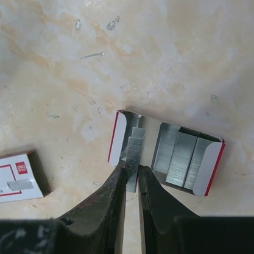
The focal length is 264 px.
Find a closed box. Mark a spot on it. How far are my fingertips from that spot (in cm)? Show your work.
Where the fingertips would meet: pixel (133, 171), depth ~ 14.9 cm
Closed box: pixel (9, 177), depth ~ 21.8 cm
Ahead = object depth - fingertip depth = 21.8 - 14.9 = 6.9 cm
Right of the fingertips ~ -10.4 cm
Down from the fingertips ~ 1.5 cm
Distance = sqrt(ahead**2 + right**2 + down**2) = sqrt(6.9**2 + (-10.4)**2 + 1.5**2) = 12.6 cm
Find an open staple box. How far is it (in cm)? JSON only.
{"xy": [213, 170], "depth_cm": 16.7}
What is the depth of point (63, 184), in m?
0.217
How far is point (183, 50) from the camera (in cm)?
15.9
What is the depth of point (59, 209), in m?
0.227
